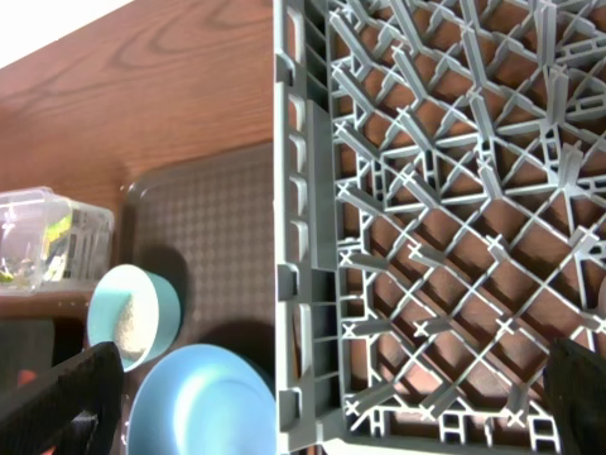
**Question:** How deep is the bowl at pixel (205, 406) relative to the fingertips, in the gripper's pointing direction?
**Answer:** About 0.250 m.

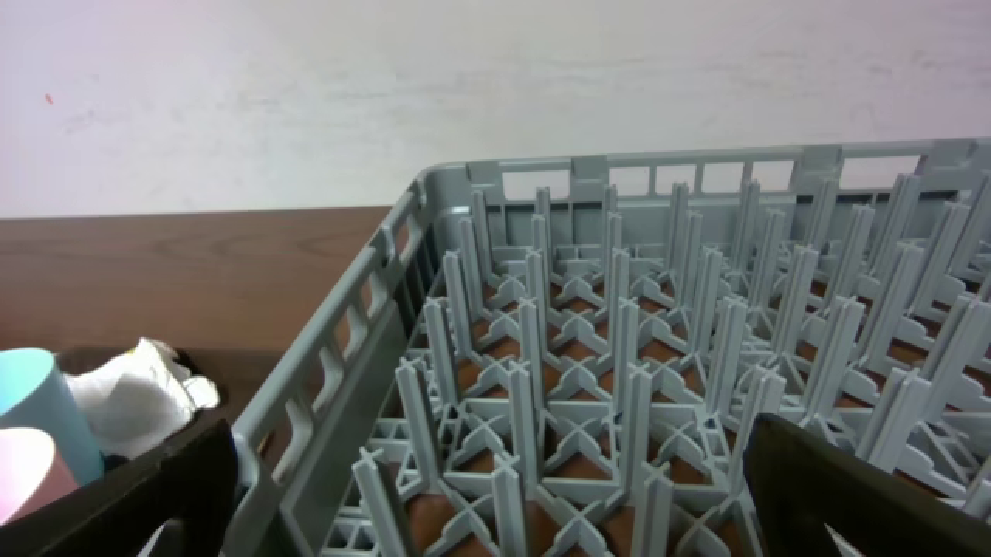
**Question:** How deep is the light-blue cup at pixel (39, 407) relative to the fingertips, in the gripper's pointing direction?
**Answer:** About 0.131 m.

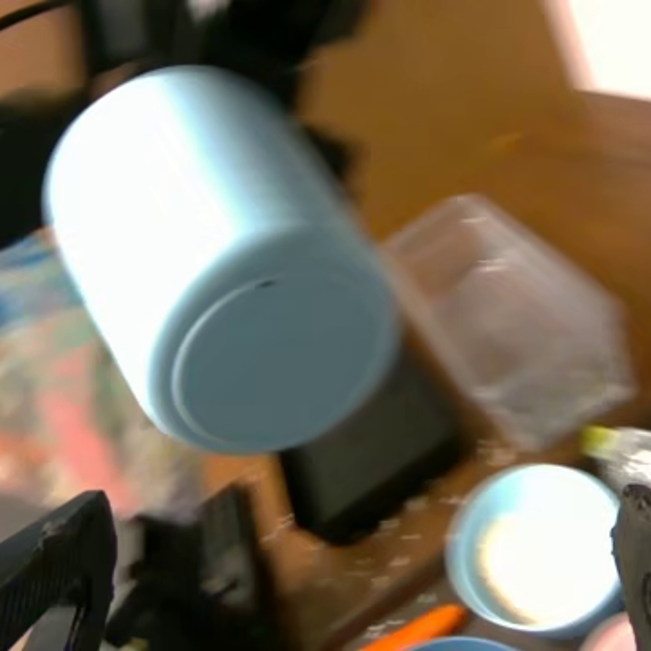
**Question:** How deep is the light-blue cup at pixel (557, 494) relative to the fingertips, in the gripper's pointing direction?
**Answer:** About 0.271 m.

